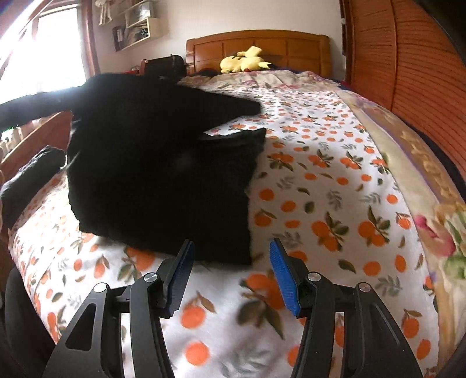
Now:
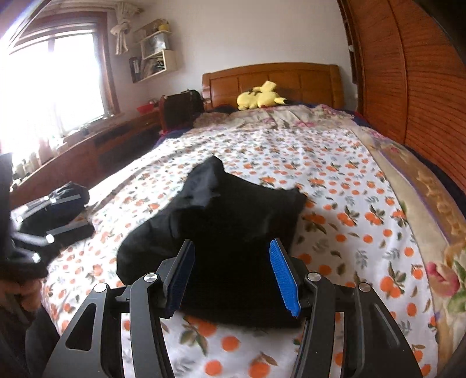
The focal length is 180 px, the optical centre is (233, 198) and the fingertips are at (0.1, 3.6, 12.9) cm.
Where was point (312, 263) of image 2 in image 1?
[275, 199]
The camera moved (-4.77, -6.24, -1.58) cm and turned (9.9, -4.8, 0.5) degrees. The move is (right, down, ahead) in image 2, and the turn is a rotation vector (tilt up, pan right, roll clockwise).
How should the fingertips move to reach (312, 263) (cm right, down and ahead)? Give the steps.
Same point in image 1: (275, 199)
Lens distortion: too large to triangulate
Estimated depth ≈ 25.4 cm
Right of the camera ≈ 12.7 cm
Down from the camera ≈ 10.4 cm
From the fingertips = (right, down, depth) - fingertips = (12.7, 10.4, 25.4) - (0.1, 3.6, 12.9) = (12.6, 6.8, 12.5) cm
Between the fingers? no
